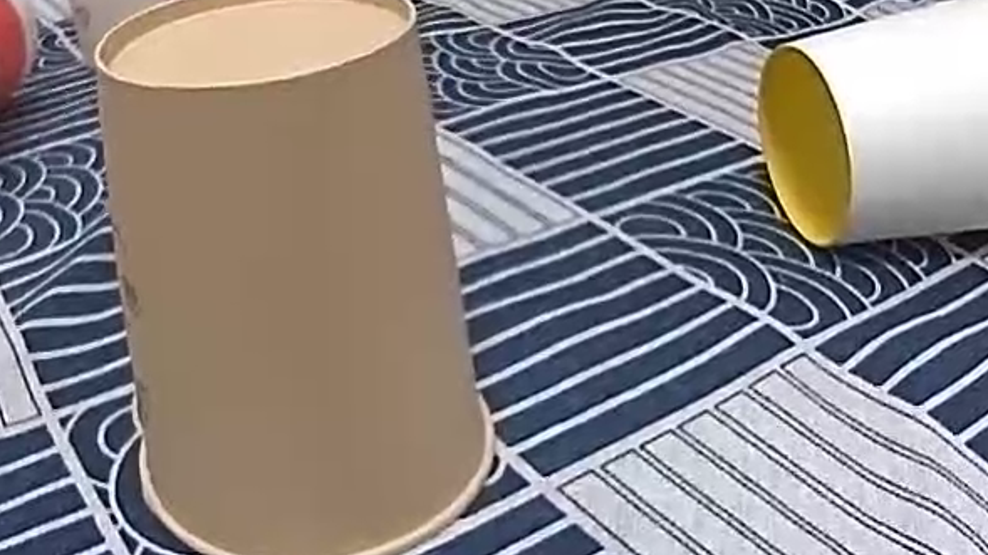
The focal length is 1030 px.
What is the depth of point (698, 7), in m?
0.413
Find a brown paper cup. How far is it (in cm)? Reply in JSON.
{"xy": [309, 411], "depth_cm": 16.1}
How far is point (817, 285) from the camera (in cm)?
24.3
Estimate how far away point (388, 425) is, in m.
0.168
